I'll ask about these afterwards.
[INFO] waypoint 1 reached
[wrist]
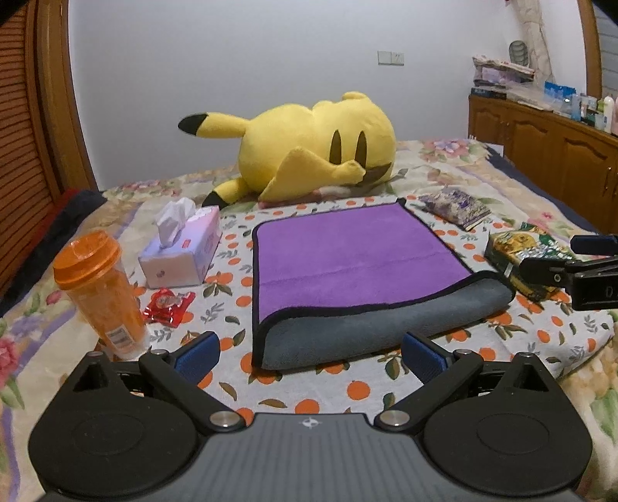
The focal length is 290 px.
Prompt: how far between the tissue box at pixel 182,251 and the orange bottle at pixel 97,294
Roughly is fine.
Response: Around 150 mm.

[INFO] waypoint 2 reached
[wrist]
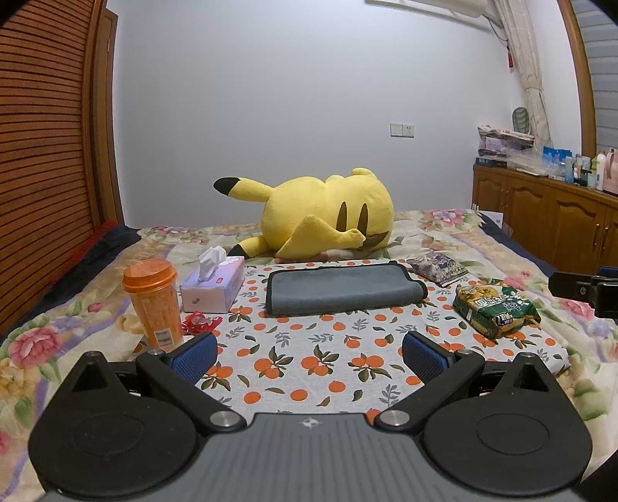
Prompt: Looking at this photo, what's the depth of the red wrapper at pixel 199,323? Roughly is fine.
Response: Around 455 mm.

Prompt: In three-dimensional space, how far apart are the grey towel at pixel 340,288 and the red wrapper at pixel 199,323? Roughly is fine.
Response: Around 275 mm.

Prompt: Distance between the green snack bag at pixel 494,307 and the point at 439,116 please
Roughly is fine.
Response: Around 1801 mm.

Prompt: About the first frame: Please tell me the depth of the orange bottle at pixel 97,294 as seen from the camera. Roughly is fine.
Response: Around 221 mm.

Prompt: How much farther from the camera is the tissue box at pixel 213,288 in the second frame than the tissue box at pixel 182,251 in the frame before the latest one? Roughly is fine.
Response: 134 mm.

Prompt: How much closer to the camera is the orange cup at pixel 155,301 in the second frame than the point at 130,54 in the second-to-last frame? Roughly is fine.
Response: 743 mm.

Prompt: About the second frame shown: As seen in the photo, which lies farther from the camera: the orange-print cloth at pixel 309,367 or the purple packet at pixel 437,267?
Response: The purple packet.

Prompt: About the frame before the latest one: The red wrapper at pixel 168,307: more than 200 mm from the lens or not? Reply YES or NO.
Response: YES.

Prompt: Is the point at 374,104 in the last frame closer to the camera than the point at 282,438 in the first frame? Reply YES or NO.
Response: NO.

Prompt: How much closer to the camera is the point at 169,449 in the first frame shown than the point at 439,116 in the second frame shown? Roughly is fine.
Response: 1640 mm.

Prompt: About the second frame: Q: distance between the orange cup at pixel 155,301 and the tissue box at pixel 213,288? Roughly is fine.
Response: Around 149 mm.

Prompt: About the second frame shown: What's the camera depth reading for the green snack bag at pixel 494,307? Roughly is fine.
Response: Around 415 mm.

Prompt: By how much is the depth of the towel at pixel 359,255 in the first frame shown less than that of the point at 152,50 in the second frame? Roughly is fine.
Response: 923 mm.

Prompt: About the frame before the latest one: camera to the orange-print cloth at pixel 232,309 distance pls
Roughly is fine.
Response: Around 343 mm.

